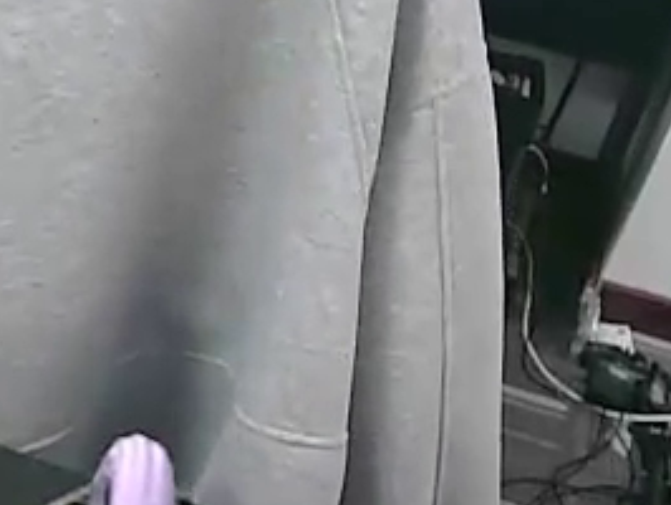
(1) How far does the camera sit from pixel column 71, row 246 (centimeters)?
Solution: 62.6 centimetres
(2) How far back from the lens is pixel column 382, row 470 (centimeters)?
Solution: 67.2 centimetres
(3) Pixel column 422, row 46 to pixel column 49, row 326, how far (centimeters)?
Solution: 26.6 centimetres
(4) Is pixel column 49, row 326 at less than 200 centimetres from the camera? Write 1 for yes and 0 for no.
Solution: 1
(5) Under 100 centimetres from the camera, pixel column 367, row 188? Write 1 for yes and 0 for no.
Solution: 1
(6) I'd like the distance from the camera to pixel column 41, row 188. Measure in centimeters.
Solution: 60.8 centimetres
(7) What distance is pixel column 561, row 334 from the camera at (centimeters)?
Solution: 174.3 centimetres
